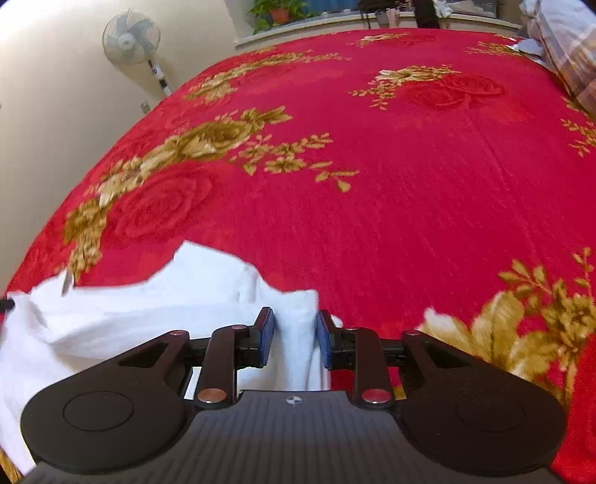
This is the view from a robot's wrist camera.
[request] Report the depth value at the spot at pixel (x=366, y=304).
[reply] 199 mm
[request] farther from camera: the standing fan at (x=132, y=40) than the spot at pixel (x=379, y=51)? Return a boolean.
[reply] true
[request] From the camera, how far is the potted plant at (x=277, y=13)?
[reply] 1581 mm
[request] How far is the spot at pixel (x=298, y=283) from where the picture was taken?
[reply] 226 mm
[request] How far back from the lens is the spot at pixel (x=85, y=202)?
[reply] 512 mm
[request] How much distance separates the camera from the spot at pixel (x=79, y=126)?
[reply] 1254 mm
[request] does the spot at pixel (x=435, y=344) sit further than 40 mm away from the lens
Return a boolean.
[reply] true
